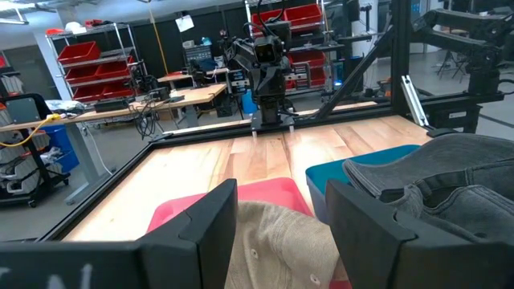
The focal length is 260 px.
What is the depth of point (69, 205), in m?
2.841
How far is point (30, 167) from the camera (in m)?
3.162
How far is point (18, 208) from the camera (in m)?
2.976
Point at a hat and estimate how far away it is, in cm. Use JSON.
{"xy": [284, 257], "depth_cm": 20.6}
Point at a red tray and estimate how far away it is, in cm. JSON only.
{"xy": [79, 52], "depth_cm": 496.3}
